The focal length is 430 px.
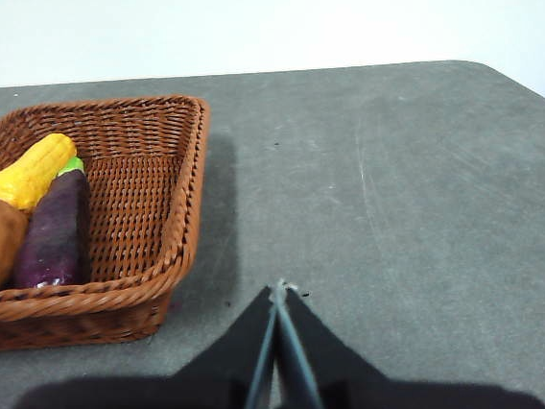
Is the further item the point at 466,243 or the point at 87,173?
the point at 87,173

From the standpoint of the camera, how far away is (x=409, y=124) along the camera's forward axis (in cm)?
52.4

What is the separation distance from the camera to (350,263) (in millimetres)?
318

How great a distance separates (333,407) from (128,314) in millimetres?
201

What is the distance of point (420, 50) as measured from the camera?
718 mm

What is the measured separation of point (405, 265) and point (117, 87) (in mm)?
540

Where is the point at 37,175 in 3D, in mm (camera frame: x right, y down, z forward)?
(-182, -23, 343)

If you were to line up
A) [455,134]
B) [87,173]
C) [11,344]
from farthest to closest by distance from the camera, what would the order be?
1. [455,134]
2. [87,173]
3. [11,344]

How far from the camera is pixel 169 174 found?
0.422 m

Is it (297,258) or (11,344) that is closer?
(11,344)

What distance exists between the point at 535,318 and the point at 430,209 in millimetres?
126

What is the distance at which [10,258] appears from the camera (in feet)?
0.861

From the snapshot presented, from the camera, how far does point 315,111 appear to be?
56.8cm

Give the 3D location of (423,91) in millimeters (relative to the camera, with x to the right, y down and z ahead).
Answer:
(215, -160, 614)

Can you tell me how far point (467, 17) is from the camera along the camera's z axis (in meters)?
0.694

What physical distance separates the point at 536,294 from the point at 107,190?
1.162ft

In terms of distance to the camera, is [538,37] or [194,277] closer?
[194,277]

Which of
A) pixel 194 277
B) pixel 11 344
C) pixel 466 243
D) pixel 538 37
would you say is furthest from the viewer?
pixel 538 37

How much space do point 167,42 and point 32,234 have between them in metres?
0.483

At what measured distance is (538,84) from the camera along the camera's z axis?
0.772 meters

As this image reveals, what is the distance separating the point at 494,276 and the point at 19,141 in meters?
0.420

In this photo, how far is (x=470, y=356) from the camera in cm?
24.8

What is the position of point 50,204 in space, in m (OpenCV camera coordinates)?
(-0.156, 0.000, 0.308)
